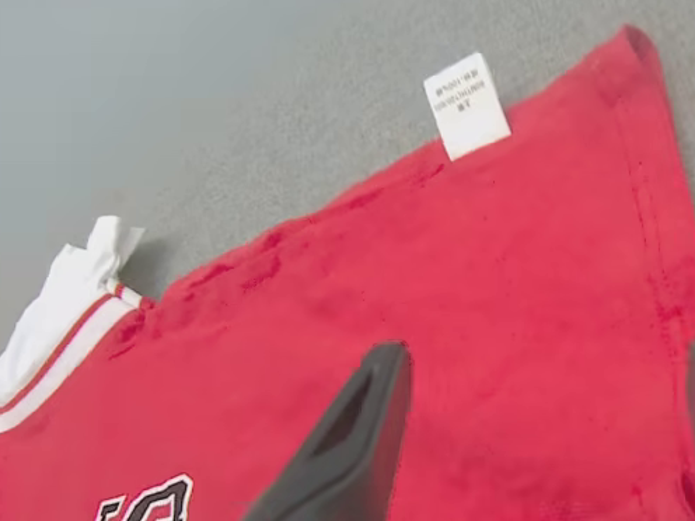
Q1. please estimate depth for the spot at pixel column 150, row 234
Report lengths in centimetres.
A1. about 43.0 cm

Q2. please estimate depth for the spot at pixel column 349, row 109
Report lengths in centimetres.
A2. about 33.8 cm

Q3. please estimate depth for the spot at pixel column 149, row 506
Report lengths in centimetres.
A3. about 29.8 cm

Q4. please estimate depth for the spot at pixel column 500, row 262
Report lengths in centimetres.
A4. about 22.0 cm

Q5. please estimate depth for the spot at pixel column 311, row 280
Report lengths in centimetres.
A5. about 28.3 cm

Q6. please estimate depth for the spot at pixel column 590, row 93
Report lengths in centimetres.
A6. about 21.9 cm

